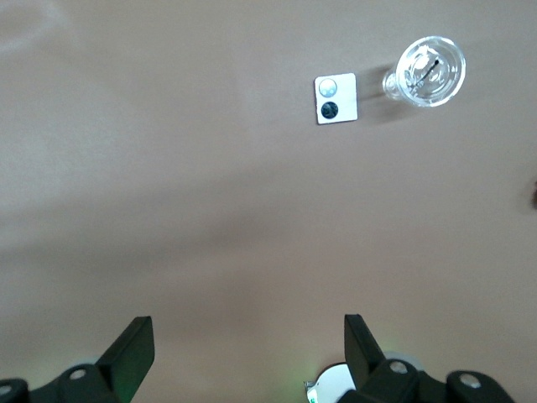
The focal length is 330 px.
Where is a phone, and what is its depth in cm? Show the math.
Pixel: (336, 99)
Edge pixels: (334, 75), (338, 122)
Size in pixels = sqrt((338 - 334)**2 + (122 - 75)**2) = 47 px
Physical size ~ 8.6 cm
Distance from the camera = focal length * physical size / size in pixels = 330 * 8.6 / 47 = 60.4 cm
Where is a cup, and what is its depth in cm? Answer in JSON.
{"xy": [430, 70], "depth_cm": 46.0}
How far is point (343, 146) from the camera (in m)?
0.637
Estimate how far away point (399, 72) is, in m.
0.474
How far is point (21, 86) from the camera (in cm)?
64.5
